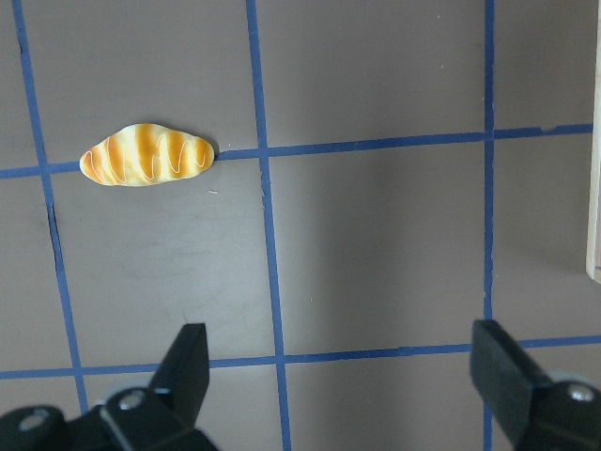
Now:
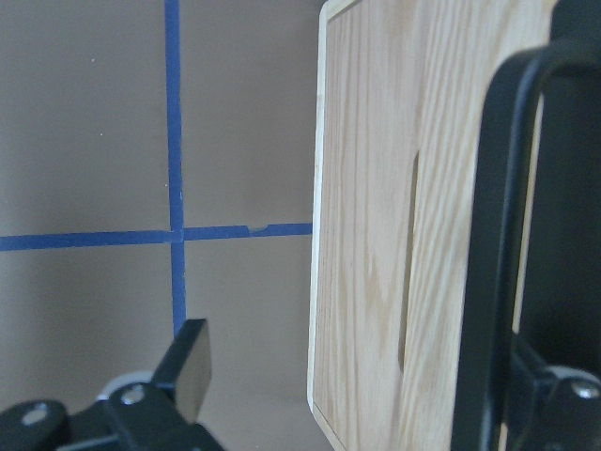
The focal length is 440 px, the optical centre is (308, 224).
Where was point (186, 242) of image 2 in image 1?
[495, 140]
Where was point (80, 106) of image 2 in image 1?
[429, 49]
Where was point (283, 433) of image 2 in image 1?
[566, 296]
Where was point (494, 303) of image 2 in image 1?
out of view
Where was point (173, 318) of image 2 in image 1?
[485, 198]
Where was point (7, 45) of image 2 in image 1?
[388, 15]
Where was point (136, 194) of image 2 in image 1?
[463, 107]
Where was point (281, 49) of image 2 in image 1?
out of view
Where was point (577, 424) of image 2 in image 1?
on the gripper
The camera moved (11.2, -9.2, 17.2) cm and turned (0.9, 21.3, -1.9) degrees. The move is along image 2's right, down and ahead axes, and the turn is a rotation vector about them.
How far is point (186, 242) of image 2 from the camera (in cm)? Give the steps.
Same point in image 1: (495, 140)
Lens distortion: small
With the camera's turn undone = (495, 140) rotated by (-0.9, -21.3, 1.9) degrees = (323, 157)
Shift in x = 323 - 186 = 137 px
Pixels from centre = 323 - 308 = 15 px
Depth = (focal length * move right - pixels from centre * move ahead) / shift = (440 * 11.2 - 15 * 17.2) / 137 = (4928 - 258) / 137 = 4670 / 137 = 34.1 cm
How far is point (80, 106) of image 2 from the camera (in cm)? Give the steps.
Same point in image 1: (429, 49)
Lens distortion: small
With the camera's turn undone = (429, 49) rotated by (-0.9, -21.3, 1.9) degrees = (268, 64)
Shift in x = 268 - 80 = 188 px
Pixels from centre = 268 - 308 = -40 px
Depth = (focal length * move right - pixels from centre * move ahead) / shift = (440 * 11.2 - (-40) * 17.2) / 188 = (4928 - (-688)) / 188 = 5616 / 188 = 29.9 cm
